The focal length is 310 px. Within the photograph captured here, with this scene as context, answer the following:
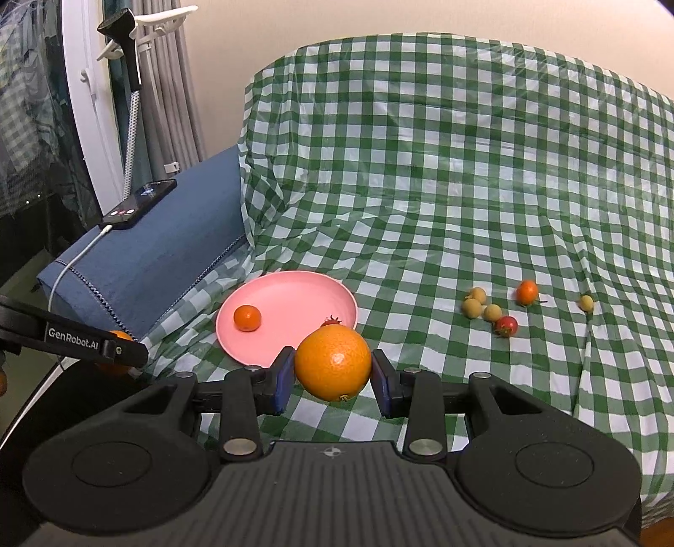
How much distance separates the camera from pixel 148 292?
0.383m

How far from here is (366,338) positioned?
16.60 inches

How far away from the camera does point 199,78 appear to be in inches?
35.53

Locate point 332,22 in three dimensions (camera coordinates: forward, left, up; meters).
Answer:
(0.679, 0.003, 0.747)

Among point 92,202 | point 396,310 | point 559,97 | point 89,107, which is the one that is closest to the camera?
point 396,310

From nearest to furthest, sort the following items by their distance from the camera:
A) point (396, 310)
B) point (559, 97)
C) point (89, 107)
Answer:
1. point (396, 310)
2. point (559, 97)
3. point (89, 107)

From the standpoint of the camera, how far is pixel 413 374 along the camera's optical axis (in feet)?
0.316

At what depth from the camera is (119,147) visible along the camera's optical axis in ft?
2.637

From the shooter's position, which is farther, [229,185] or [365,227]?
[365,227]

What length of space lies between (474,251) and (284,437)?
46.5 cm

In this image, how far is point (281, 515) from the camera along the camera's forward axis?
3.9 cm

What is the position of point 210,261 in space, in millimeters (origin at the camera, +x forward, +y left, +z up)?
(519, 213, 35)

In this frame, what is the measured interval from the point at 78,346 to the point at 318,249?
1.603 ft

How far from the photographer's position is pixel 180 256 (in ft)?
1.461

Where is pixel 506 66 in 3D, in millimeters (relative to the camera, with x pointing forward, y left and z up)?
(522, -401, 502)

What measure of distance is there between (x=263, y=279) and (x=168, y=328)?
0.558ft

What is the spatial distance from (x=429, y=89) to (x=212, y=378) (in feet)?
2.351

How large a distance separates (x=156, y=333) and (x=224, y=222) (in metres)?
0.246

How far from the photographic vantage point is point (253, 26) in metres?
0.739

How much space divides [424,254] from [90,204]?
6.602ft

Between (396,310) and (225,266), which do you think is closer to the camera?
(396,310)

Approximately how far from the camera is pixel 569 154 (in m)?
0.550

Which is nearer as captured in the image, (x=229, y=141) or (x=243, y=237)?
(x=243, y=237)
